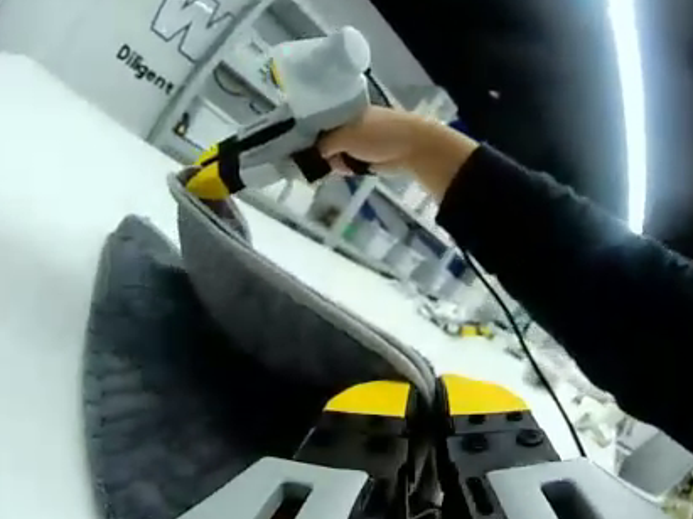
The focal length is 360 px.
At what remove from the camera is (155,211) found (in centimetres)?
47.9

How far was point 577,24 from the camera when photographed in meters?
1.73

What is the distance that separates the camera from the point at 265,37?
231.6cm

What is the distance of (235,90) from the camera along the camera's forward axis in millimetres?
2454

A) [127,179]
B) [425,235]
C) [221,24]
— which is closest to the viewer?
[127,179]

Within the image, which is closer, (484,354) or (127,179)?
(127,179)

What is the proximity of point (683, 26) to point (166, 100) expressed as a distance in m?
3.56

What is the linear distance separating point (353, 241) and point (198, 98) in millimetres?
1927

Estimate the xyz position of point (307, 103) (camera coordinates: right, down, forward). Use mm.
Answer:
(-33, -117, 255)

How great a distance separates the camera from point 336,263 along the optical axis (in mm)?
1184

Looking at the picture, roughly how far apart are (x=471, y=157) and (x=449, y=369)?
529 millimetres

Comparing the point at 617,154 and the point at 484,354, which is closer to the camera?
the point at 484,354

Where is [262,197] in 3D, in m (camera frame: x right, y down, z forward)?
(-0.622, -0.429, 2.533)

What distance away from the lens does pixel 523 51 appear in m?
2.35

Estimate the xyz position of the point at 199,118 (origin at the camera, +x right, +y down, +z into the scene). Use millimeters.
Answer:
(-1003, -871, 2088)

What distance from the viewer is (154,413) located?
16.1cm

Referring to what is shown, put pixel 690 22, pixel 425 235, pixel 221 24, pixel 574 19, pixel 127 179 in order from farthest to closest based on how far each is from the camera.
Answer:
pixel 425 235 > pixel 221 24 > pixel 574 19 > pixel 690 22 > pixel 127 179

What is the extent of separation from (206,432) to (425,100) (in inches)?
117.69

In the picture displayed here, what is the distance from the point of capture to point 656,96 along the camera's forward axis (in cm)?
174.9

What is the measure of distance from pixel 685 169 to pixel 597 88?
123.7cm

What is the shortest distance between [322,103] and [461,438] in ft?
0.81

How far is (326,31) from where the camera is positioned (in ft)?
6.57

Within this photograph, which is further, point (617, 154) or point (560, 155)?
point (560, 155)
